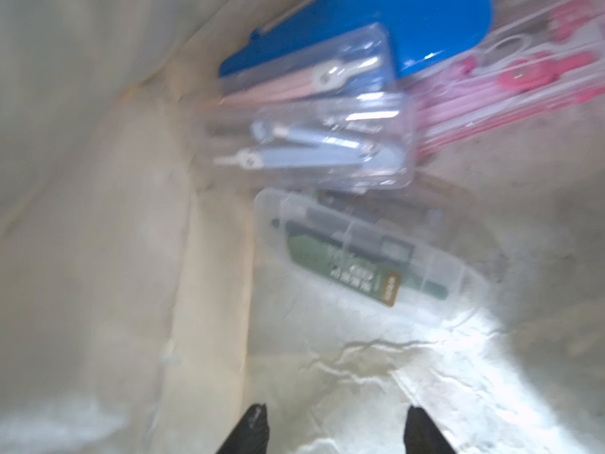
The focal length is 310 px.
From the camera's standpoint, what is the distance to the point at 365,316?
174 mm

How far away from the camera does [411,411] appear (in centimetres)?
8.4

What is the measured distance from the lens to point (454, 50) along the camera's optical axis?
13.0cm

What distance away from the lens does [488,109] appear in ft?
0.461

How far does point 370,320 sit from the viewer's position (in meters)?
0.173

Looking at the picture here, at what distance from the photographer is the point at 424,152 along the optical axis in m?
0.161

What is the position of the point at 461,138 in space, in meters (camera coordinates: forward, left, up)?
(0.151, -0.082, 0.042)

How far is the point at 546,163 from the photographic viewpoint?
0.131 metres

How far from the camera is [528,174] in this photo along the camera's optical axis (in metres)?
0.135

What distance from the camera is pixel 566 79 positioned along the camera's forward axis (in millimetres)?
122
